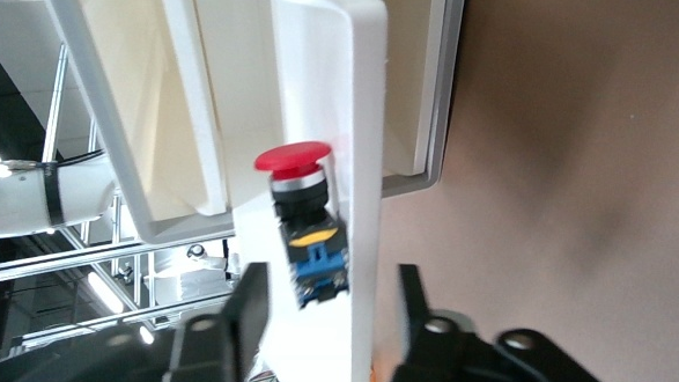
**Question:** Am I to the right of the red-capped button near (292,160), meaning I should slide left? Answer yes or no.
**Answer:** Yes

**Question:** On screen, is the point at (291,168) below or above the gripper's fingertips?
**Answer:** In the image, the point at (291,168) is above the gripper's fingertips.

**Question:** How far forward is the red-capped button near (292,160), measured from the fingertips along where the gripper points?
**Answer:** Roughly 5.4 cm ahead of the tips.

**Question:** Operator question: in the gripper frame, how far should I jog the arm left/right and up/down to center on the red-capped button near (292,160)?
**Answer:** It's 2.2 cm to the left and 4.5 cm up.

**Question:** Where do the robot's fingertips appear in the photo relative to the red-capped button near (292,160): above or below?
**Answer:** In the photo, the robot's fingertips are below the red-capped button near (292,160).

